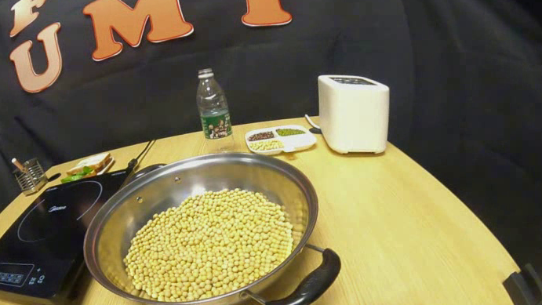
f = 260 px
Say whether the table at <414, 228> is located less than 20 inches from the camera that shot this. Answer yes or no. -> Yes
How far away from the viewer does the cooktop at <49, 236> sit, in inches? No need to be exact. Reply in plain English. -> About 9 inches.
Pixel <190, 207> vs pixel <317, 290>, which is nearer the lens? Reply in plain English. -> Pixel <317, 290>, I think.
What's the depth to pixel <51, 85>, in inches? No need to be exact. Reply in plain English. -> 22 inches.
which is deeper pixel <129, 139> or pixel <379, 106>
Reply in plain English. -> Pixel <129, 139> is farther.
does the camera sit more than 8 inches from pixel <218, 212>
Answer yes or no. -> Yes
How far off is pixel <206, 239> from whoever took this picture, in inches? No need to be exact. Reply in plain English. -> I'd say 10 inches.
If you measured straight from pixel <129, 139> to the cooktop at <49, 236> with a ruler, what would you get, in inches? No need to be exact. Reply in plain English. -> approx 21 inches
